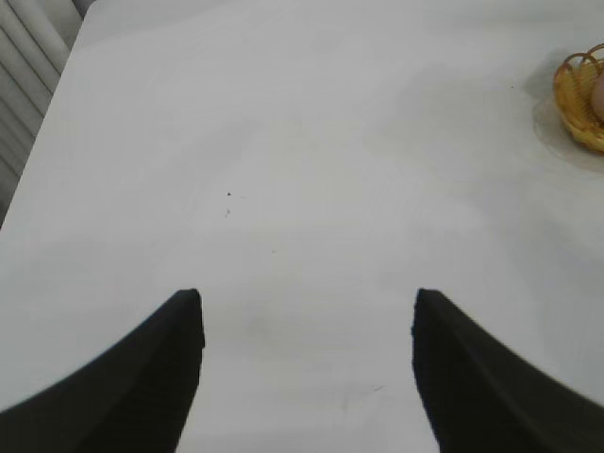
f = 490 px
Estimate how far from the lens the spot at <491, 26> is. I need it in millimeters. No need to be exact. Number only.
546

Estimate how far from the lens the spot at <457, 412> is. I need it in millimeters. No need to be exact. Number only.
94

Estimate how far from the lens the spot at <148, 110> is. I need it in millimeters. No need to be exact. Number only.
514

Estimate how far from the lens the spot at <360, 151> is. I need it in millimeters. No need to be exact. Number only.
453

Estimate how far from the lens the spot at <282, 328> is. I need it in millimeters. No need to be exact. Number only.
358

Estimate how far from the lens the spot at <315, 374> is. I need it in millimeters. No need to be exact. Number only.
336

